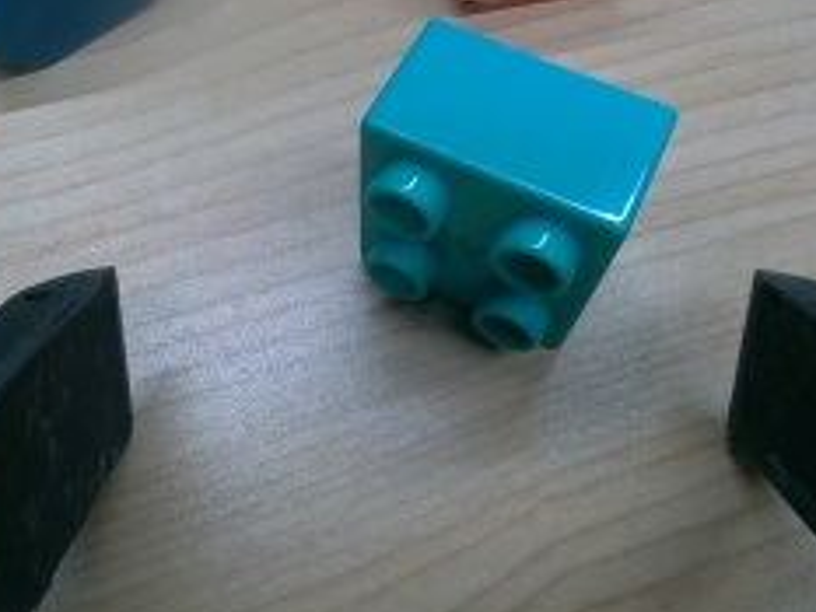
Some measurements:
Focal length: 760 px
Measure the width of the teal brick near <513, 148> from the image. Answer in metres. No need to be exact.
0.03 m

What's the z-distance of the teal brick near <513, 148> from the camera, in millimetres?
85 mm

